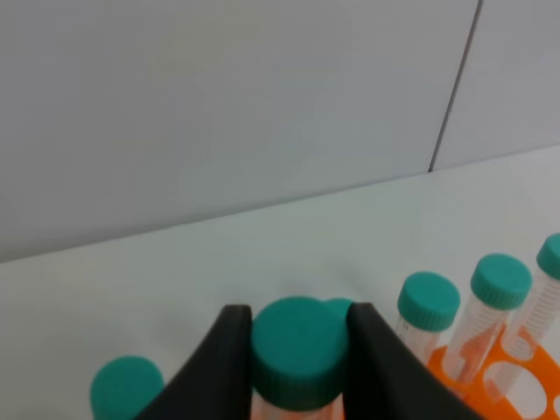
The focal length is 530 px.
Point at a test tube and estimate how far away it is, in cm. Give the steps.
Location: (297, 349)
Endpoints: (252, 358), (346, 359)
Size in pixels = √((346 − 252)² + (359 − 358)²) = 94 px
True size ≈ 1.8 cm
Distance from the camera = focal length × true size ÷ size in pixels = 530 × 1.8 ÷ 94 = 10.1 cm
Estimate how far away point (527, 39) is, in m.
0.45
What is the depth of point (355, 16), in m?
0.36
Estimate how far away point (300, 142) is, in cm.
41.5
